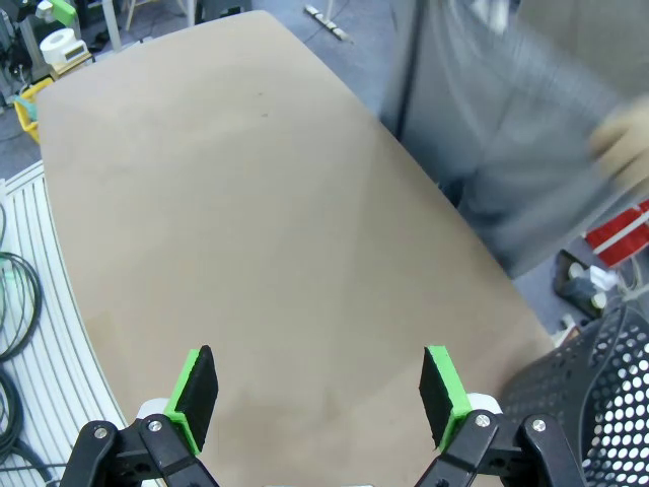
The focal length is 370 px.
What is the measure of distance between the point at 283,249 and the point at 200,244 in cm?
11.7

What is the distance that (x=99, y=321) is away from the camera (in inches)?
16.79

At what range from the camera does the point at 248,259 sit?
49.9 centimetres

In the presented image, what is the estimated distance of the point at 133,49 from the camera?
652 mm

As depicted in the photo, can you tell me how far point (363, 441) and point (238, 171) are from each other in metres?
0.427

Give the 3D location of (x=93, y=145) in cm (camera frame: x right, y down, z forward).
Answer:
(-40.1, -19.3, 53.4)

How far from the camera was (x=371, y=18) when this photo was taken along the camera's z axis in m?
2.267

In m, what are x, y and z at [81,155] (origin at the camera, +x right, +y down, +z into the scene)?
(-0.418, -0.174, 0.523)

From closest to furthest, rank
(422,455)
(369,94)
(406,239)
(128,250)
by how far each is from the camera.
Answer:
1. (422,455)
2. (128,250)
3. (406,239)
4. (369,94)

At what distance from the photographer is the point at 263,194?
0.545 m

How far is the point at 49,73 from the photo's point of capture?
1497 mm

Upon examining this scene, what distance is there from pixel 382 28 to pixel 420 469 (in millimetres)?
2619

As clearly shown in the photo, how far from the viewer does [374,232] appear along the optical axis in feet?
1.795

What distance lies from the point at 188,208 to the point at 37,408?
45.6 centimetres

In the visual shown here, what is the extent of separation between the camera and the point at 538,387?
1.260 ft

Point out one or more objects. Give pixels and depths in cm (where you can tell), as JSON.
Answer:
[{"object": "table", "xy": [234, 203], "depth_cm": 53.1}, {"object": "basket", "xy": [583, 401]}, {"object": "training pants", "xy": [497, 133]}]

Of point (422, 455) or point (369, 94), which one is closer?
point (422, 455)
